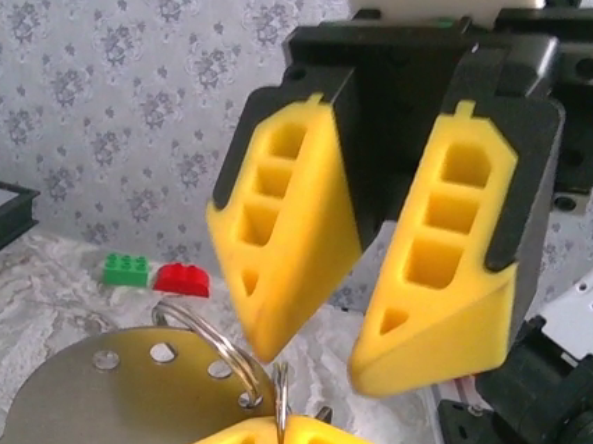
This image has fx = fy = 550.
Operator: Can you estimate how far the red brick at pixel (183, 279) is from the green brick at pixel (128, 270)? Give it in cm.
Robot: 6.0 centimeters.
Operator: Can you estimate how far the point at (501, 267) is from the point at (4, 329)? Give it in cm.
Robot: 48.8 centimeters.
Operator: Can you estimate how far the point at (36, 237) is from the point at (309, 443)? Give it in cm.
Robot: 64.2 centimeters.
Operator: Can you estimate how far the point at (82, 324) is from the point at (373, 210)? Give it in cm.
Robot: 41.7 centimeters.
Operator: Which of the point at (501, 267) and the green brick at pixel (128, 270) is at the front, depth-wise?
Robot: The point at (501, 267).
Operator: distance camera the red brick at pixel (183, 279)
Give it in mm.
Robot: 604 millimeters.
